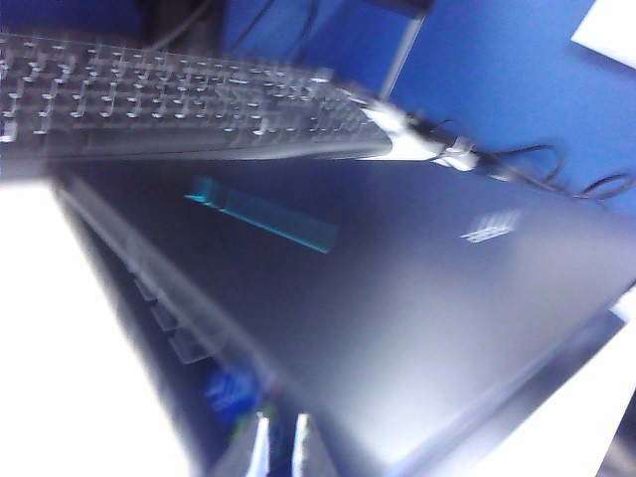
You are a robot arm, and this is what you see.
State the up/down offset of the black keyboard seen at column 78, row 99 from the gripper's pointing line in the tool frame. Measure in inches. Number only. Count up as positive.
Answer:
+0.7
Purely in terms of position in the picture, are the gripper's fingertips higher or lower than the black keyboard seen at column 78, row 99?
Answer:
lower
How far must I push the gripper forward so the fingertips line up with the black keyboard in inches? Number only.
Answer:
9.2
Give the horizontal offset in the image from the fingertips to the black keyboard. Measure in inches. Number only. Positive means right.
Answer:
-6.0
